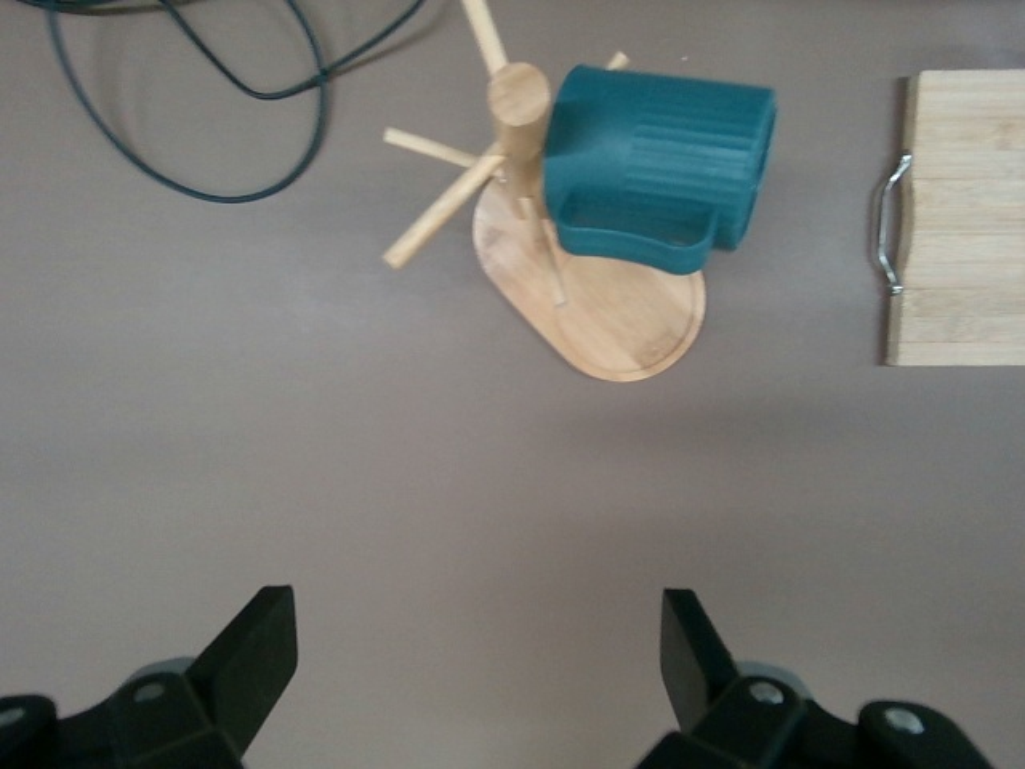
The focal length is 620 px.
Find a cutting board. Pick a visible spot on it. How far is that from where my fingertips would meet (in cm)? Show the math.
Where the fingertips would meet: at (478, 625), depth ≈ 16.4 cm
Cutting board: at (958, 311), depth ≈ 52.0 cm
Ahead = object depth - fingertip depth = 52.0 - 16.4 = 35.6 cm
Right of the fingertips ≈ 38.3 cm
Down from the fingertips ≈ -13.0 cm
Total distance = √(ahead² + right² + down²) = √(35.6² + 38.3² + (-13.0)²) = 53.9 cm
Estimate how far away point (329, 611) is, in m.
0.585
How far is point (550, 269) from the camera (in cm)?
52.9
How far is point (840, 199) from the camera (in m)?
0.525
